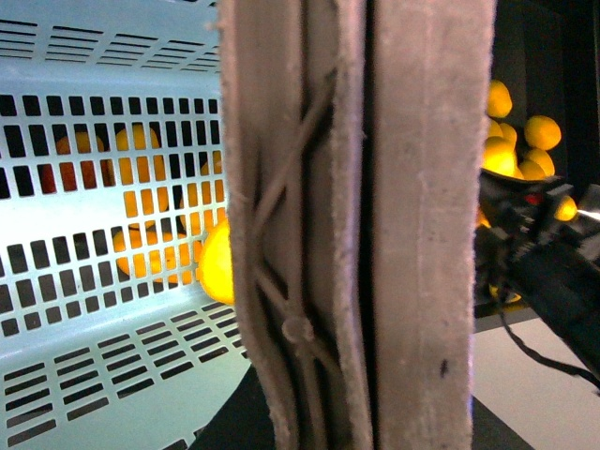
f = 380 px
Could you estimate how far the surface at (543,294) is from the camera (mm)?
It's about 263 millimeters away.
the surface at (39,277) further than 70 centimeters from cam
No
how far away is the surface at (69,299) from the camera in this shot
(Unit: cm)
It's roughly 30.4 centimeters from the lens.
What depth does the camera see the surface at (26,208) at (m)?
Around 0.261 meters.
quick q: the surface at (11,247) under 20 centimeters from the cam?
No
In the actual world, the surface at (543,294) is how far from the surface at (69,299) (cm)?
About 36.4 centimeters, straight-line.
